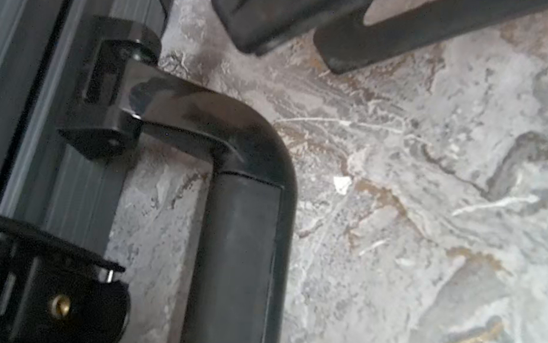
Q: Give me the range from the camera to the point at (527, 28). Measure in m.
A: 0.144 meters
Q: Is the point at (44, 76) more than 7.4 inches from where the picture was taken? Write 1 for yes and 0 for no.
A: 0
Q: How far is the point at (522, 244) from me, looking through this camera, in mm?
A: 115 millimeters
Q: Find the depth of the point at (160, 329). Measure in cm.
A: 12.2 centimeters
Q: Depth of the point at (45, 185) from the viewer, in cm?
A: 10.1 centimeters
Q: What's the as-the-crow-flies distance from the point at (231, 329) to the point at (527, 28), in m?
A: 0.133 meters
